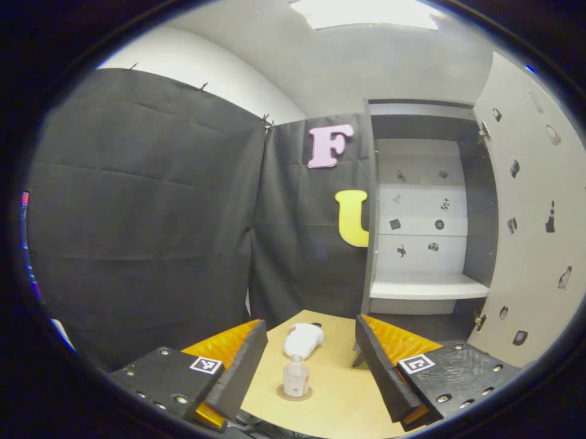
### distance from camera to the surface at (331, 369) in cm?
45.6 cm

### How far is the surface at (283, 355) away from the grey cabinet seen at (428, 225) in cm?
78.3 cm

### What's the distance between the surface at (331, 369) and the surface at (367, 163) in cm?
107.3 cm

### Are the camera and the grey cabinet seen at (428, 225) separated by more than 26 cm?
yep

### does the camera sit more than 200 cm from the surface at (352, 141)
nope

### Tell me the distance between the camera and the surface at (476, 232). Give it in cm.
44.3 cm

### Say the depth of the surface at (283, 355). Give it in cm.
55.2 cm

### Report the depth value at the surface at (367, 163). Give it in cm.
95.2 cm

